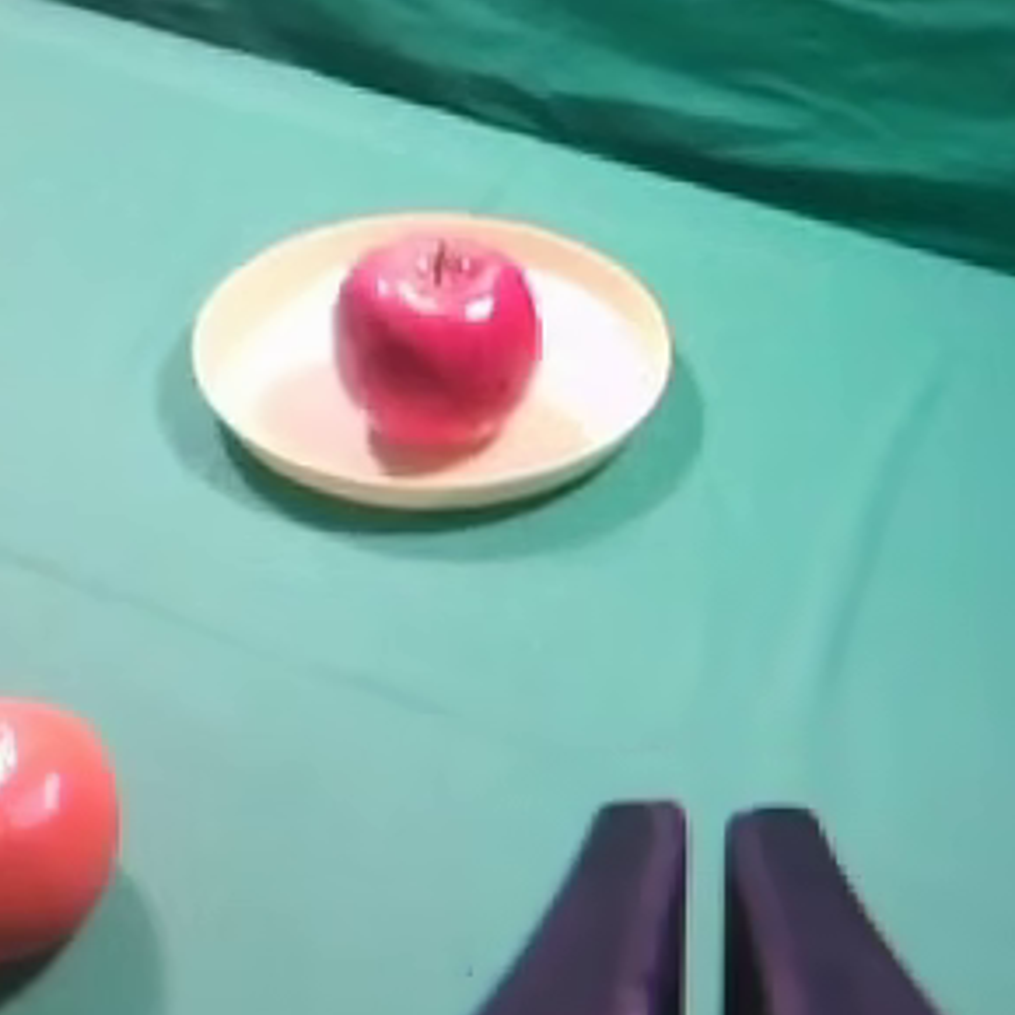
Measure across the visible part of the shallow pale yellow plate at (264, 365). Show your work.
Real span ≈ 18.6 cm
Opposite edges: (194, 362), (670, 362)
Span in pixels = 670 - 194 = 476 px
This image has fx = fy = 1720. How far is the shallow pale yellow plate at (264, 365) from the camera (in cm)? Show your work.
Distance from the camera = focal length * real span / span in pixels = 1720 * 18.6 / 476 = 67.2 cm
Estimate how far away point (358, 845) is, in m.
0.514
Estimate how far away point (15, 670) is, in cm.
55.7
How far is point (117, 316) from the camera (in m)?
0.713
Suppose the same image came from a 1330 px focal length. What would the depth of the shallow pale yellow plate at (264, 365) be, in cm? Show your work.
Distance from the camera = focal length * real span / span in pixels = 1330 * 18.6 / 476 = 52.0 cm
